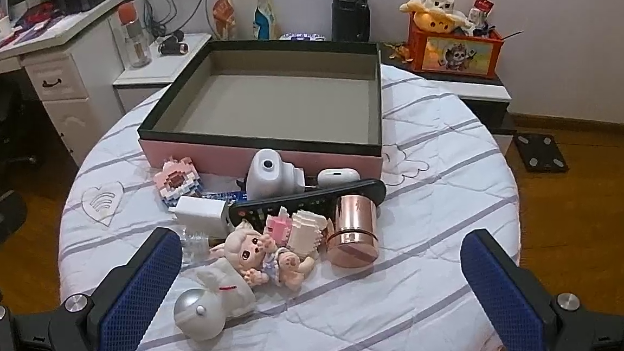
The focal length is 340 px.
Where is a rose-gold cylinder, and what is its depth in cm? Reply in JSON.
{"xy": [353, 227], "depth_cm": 27.8}
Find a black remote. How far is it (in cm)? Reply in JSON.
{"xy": [309, 200], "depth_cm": 30.6}
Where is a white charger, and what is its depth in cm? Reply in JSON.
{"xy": [198, 214], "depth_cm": 29.7}
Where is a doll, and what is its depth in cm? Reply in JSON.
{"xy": [266, 257], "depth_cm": 26.9}
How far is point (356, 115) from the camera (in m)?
0.45
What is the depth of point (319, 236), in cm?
29.4
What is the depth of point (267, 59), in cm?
53.3
